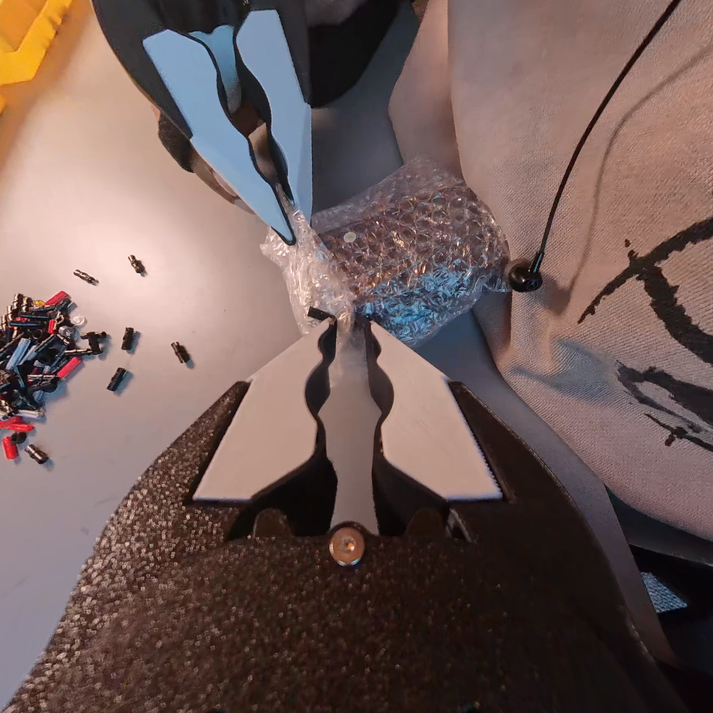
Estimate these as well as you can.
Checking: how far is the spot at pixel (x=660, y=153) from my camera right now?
3.6 inches.
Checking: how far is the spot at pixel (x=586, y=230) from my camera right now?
4.6 inches.
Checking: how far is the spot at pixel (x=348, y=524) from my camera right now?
5.8 inches.
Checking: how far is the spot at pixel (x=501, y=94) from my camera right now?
5.6 inches.
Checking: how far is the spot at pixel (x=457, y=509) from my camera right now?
2.4 inches.
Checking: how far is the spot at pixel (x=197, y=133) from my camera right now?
5.7 inches.
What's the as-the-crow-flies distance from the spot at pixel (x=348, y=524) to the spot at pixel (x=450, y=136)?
9.2 inches.
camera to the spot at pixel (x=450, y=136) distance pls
7.4 inches.
